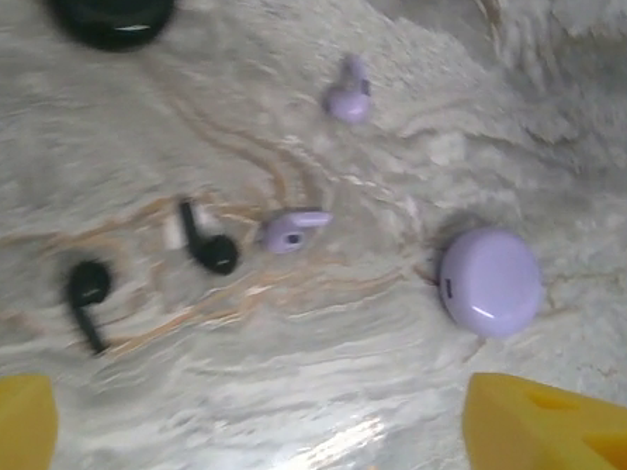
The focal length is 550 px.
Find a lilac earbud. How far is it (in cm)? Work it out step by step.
Pixel: (286, 231)
Edges: (266, 250), (313, 209)
Size in pixels = sqrt((313 - 266)^2 + (250 - 209)^2) = 62 px
Actual size: about 2.6 cm
Distance = focal length * actual size / size in pixels = 550 * 2.6 / 62 = 23.1 cm
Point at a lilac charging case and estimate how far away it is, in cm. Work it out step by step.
Pixel: (491, 280)
Edges: (492, 228), (492, 337)
Size in pixels = 337 - 228 = 109 px
Actual size: about 4.8 cm
Distance = focal length * actual size / size in pixels = 550 * 4.8 / 109 = 24.2 cm
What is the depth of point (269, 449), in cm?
21.1
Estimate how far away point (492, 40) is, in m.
0.286
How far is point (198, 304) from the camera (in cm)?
20.9
